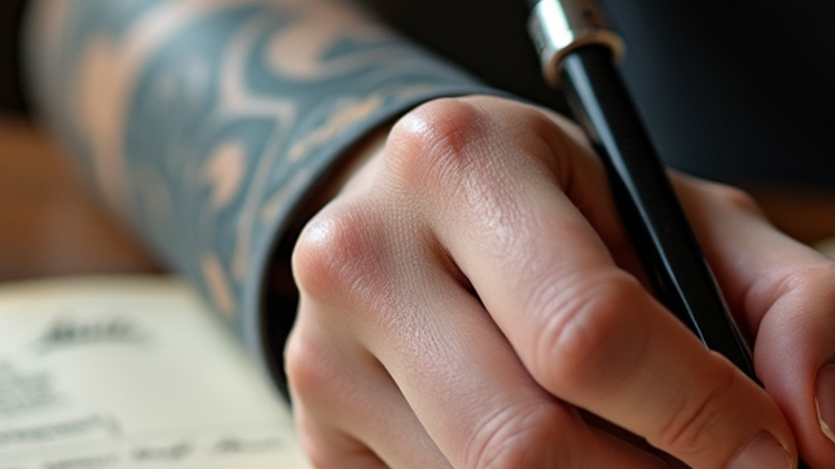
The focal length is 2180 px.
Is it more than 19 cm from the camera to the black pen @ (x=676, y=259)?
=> Yes.
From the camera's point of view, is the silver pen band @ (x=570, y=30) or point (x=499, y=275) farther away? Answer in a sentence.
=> I'd go with the silver pen band @ (x=570, y=30).
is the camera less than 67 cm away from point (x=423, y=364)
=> Yes.
